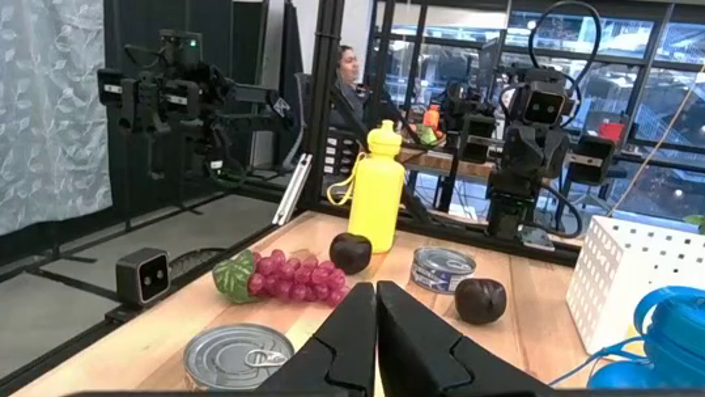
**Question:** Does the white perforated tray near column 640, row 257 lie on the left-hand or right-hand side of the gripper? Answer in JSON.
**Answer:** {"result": "right"}

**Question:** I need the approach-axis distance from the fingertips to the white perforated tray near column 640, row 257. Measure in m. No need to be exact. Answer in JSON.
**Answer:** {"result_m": 0.28}

